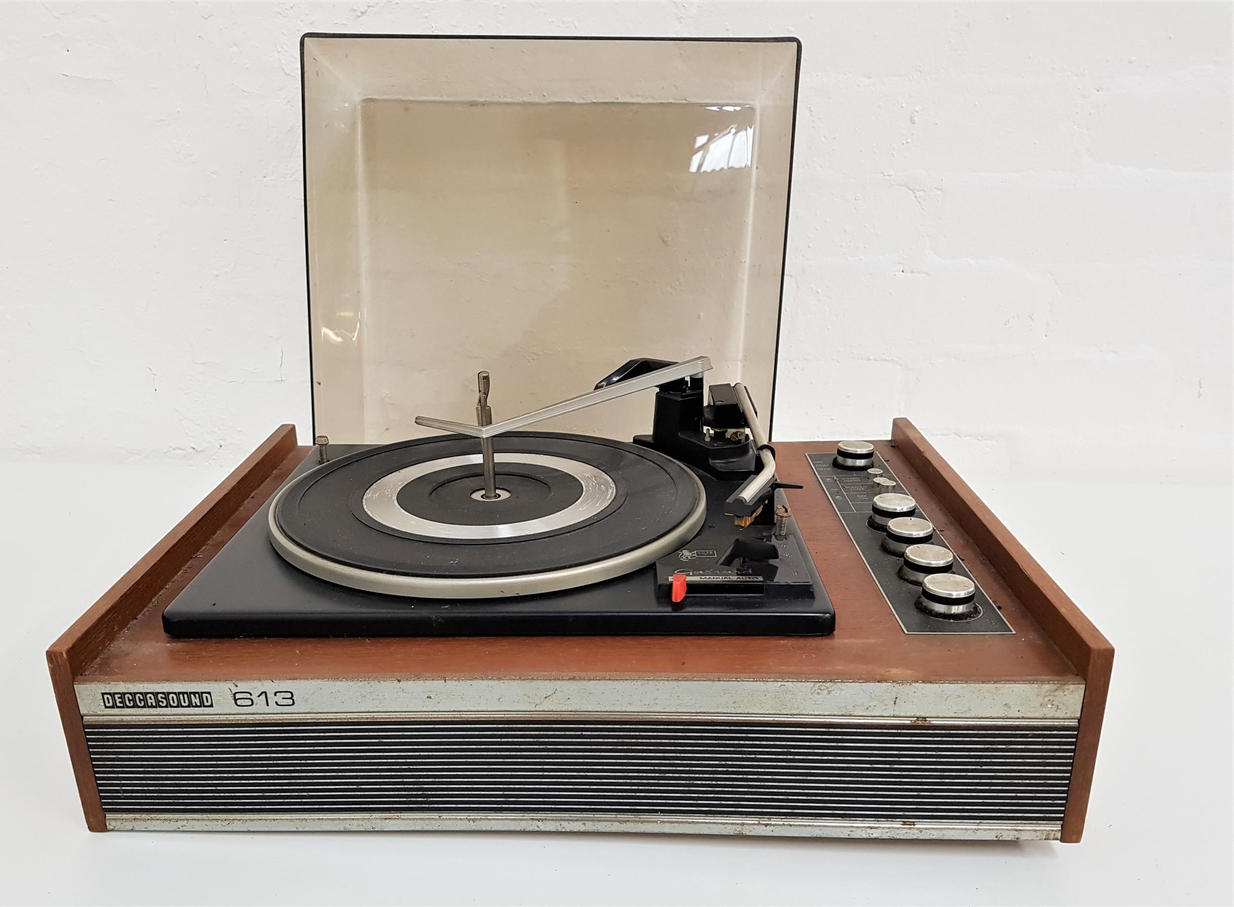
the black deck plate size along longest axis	35 cm.
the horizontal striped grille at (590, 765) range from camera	86 cm.
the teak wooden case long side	55 cm.
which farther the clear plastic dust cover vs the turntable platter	The clear plastic dust cover.
